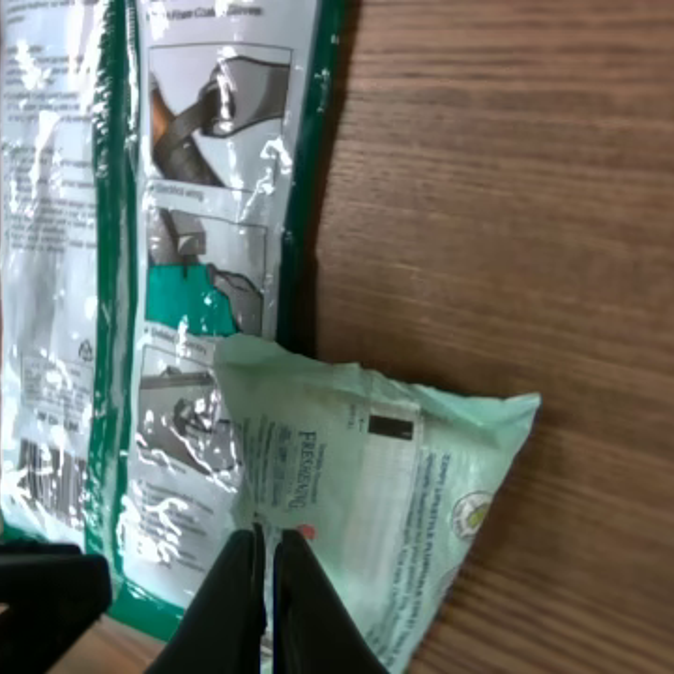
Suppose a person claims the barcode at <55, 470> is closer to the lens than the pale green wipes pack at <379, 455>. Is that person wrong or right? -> wrong
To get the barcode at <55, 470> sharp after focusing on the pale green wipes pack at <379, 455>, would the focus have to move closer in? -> no
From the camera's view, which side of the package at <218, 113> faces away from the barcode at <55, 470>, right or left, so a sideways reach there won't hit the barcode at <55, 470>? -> right
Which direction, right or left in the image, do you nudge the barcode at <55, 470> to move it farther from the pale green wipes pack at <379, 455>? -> left
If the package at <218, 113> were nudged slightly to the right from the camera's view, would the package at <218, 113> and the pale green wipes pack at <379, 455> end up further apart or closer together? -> closer together
